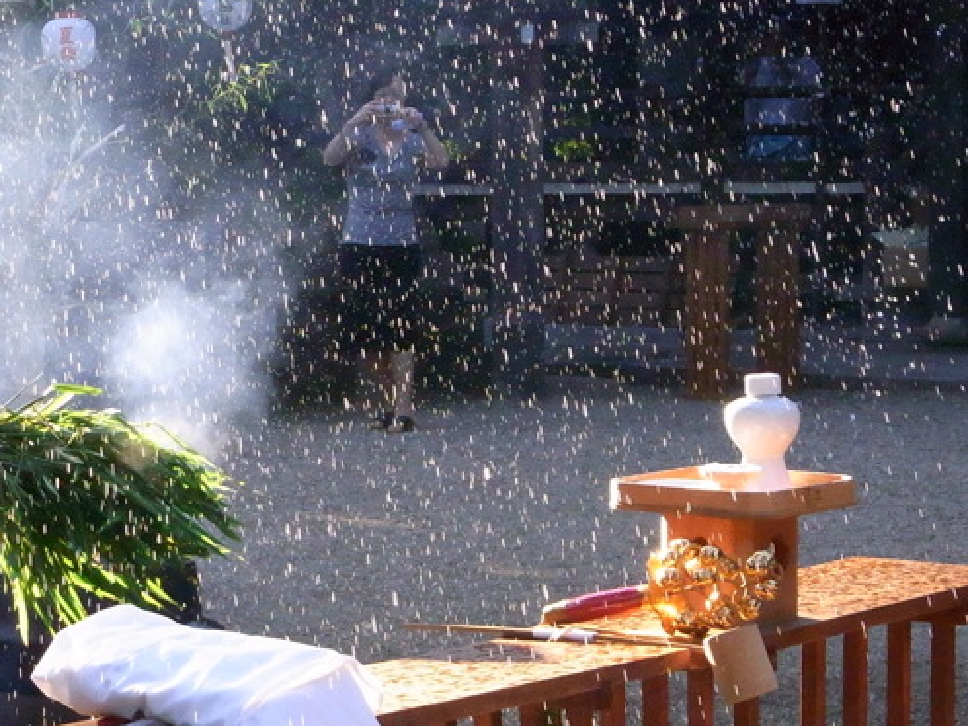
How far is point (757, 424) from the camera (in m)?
2.93
